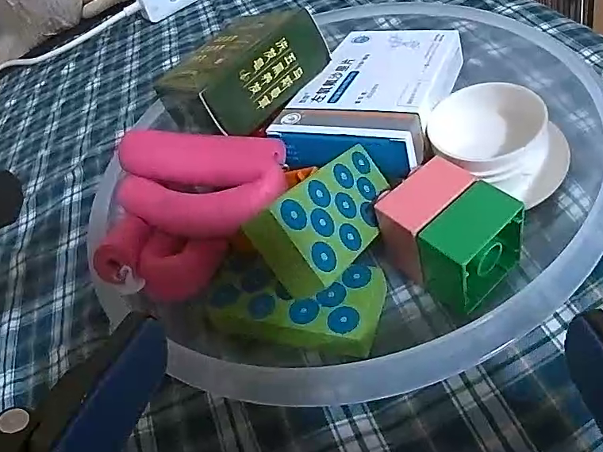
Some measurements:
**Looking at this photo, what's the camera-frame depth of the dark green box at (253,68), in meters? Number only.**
0.201

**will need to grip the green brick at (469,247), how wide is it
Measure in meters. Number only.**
0.042

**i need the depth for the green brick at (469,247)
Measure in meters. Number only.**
0.142

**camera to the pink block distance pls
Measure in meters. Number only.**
0.156

